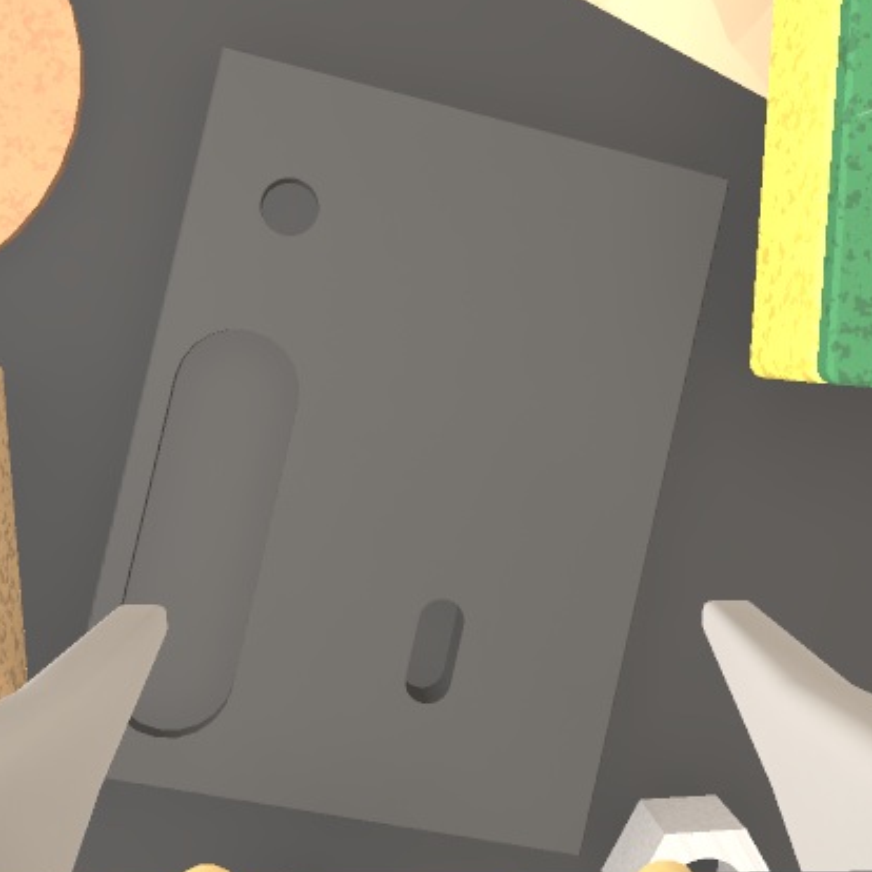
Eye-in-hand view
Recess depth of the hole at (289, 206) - 0.3 inches
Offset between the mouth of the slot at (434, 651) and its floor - 0.4 inches
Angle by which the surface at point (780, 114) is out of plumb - 0 degrees
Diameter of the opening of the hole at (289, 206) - 0.5 inches
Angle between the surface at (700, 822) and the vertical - 2 degrees
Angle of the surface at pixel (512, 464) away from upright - 90 degrees
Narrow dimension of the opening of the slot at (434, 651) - 0.4 inches
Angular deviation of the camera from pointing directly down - 9 degrees
